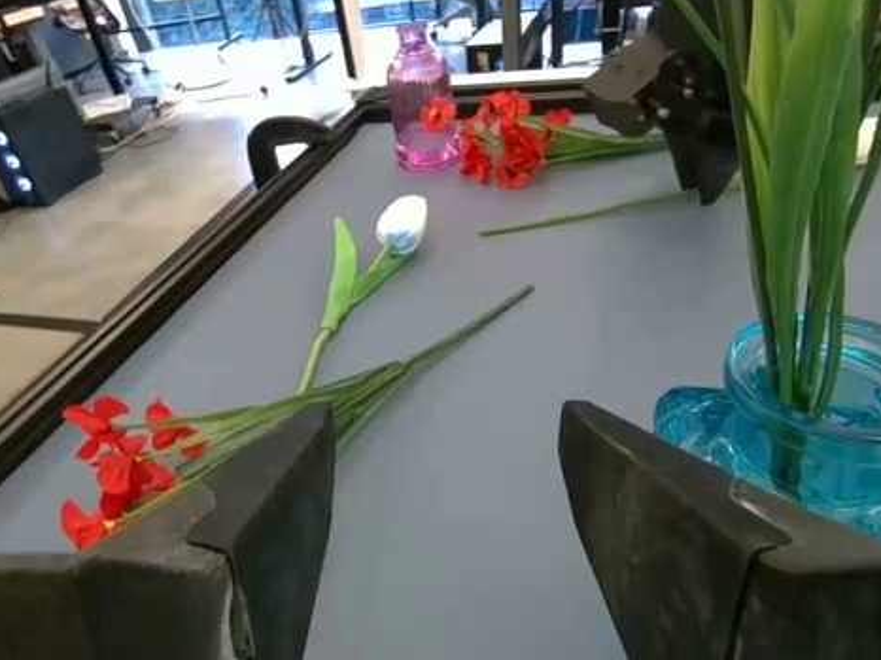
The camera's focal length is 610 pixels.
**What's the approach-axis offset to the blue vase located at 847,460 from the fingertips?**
About 1.8 centimeters

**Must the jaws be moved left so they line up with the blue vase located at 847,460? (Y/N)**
N

